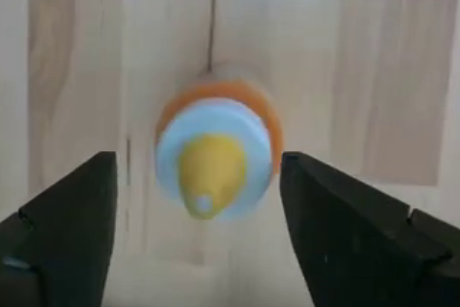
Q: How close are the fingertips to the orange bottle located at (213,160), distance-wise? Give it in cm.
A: About 1.3 centimetres.
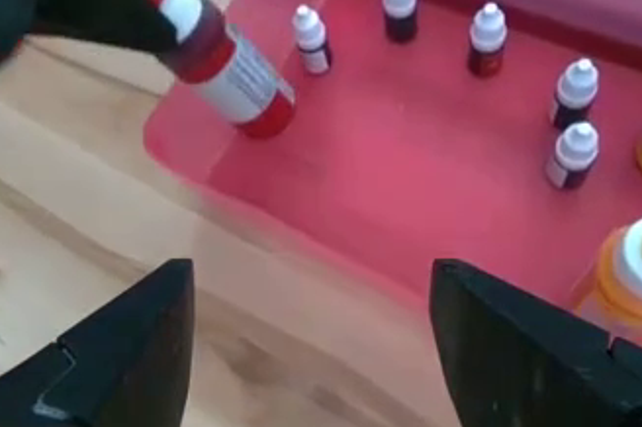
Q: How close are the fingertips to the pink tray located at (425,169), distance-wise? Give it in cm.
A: About 24.9 centimetres.
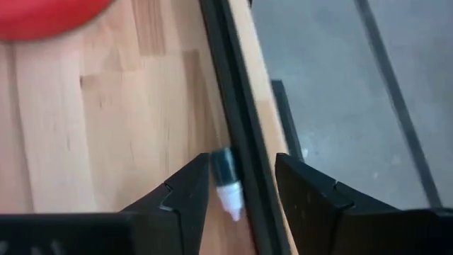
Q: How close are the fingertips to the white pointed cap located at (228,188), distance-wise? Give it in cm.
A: About 4.7 centimetres.
